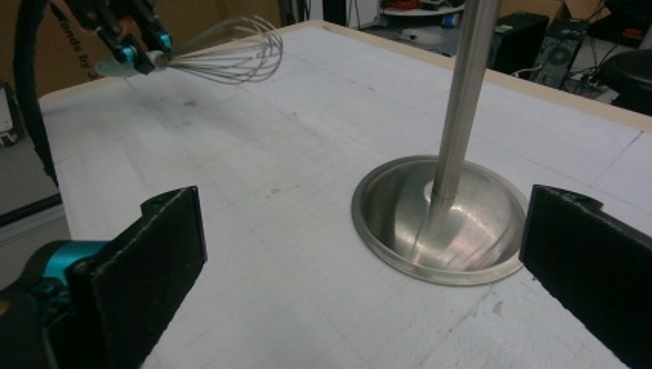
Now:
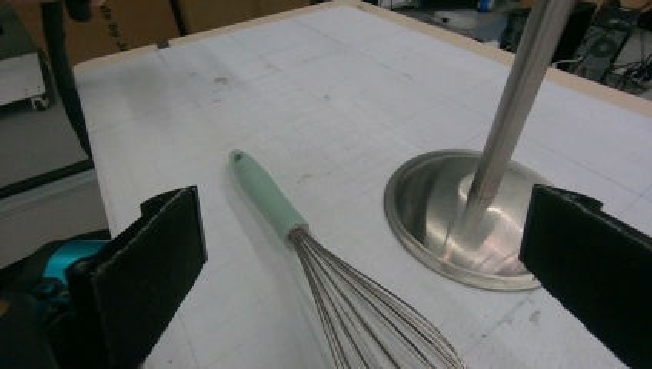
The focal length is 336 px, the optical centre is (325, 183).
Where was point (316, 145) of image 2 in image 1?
[284, 160]
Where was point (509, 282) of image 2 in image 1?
[473, 277]
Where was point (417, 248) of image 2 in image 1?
[385, 252]
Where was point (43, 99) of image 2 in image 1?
[11, 134]
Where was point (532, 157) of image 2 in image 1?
[489, 158]
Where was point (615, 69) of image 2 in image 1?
[573, 76]
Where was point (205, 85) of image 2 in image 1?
[174, 109]
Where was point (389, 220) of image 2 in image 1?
[357, 227]
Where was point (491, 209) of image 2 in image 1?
[455, 209]
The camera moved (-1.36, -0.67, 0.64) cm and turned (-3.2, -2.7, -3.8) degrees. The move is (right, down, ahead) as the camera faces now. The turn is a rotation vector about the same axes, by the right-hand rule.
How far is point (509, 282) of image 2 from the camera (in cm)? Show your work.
Same point in image 1: (473, 277)
Lens distortion: small
Corrected for the turn = (473, 277) rotated by (3.2, 2.7, 3.8) degrees = (484, 269)
Disparity in x = 484 - 509 = -25 px
Pixels from centre = 484 - 325 = 159 px
Depth = (focal length * move right - pixels from centre * move ahead) / disparity = (336 * (-1.36) - 159 * 0.64) / (-25) = (-456.96 - 101.76) / (-25) = -558.72 / (-25) = 22.3 cm
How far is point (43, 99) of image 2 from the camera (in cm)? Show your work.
Same point in image 1: (11, 134)
Lens distortion: small
Corrected for the turn = (11, 134) rotated by (3.2, 2.7, 3.8) degrees = (41, 97)
Disparity in x = 41 - 43 = -2 px, too small to triangulate
Depth: about 170.2 cm
